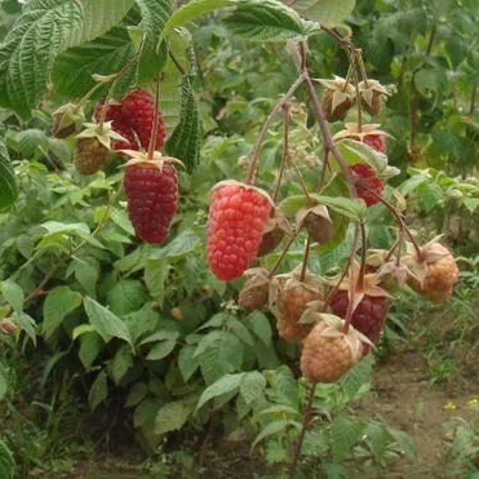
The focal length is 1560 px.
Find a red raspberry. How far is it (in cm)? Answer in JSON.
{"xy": [235, 227], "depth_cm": 48.7}
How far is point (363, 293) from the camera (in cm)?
50.3
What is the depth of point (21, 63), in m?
0.460
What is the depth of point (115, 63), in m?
0.504
